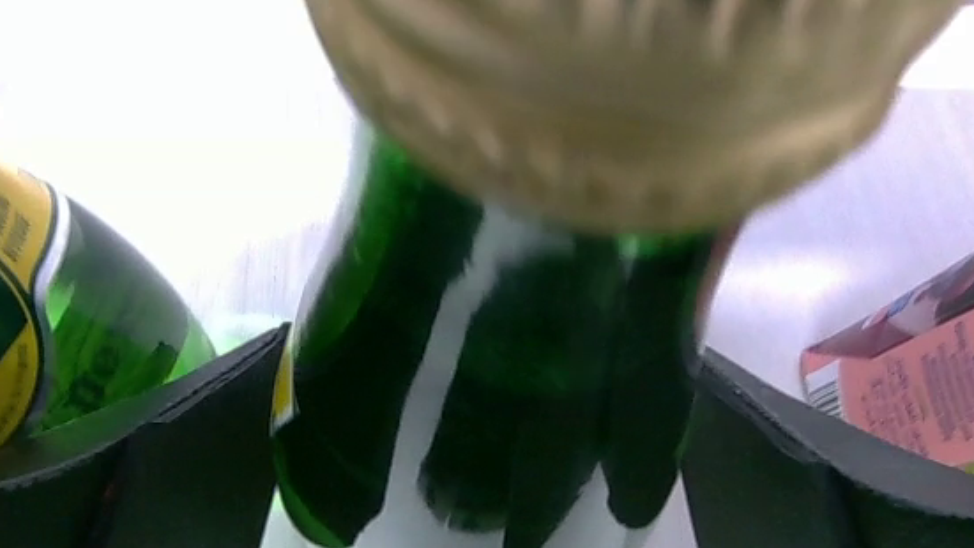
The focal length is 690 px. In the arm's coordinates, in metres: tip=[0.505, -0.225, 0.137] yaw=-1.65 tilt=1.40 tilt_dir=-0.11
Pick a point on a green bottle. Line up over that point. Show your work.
Green bottle: pixel (66, 324)
Going straight down, the gripper lands at: (461, 418)
Offset right in the image ≈ -0.063 m
Offset up in the image ≈ -0.019 m (measured in the arm's xy plane; from this camera angle, the point appears above the landing spot)
Image right, in the arm's axes = (cos(yaw), sin(yaw)) = (cos(-1.65), sin(-1.65)) = (-0.079, -0.997)
Image up, in the arm's axes = (-sin(yaw), cos(yaw)) = (0.997, -0.079)
Move = offset right × image right + offset up × image up = -0.063 × (-0.079, -0.997) + (-0.019) × (0.997, -0.079) = (-0.014, 0.064) m
Goal = tip + move = (0.505, -0.225) + (-0.014, 0.064) = (0.491, -0.161) m
Distance to move = √((-0.014)² + 0.064²) = 0.066 m
Lined up to begin with (within 0.02 m)? 0.066 ≥ 0.02, so no
